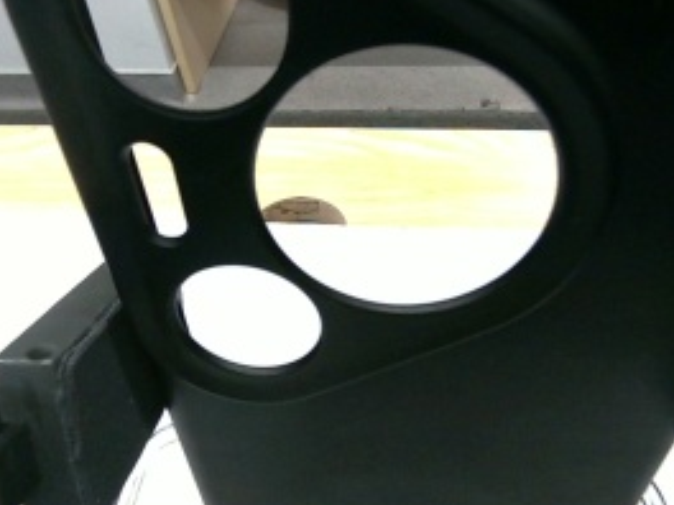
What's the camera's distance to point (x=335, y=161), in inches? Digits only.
12
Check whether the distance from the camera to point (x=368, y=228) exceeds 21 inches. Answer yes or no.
No.
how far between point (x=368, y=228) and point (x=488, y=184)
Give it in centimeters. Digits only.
8
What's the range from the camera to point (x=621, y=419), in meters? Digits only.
0.08
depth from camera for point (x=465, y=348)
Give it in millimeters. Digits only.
71
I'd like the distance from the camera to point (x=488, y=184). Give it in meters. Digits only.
0.28
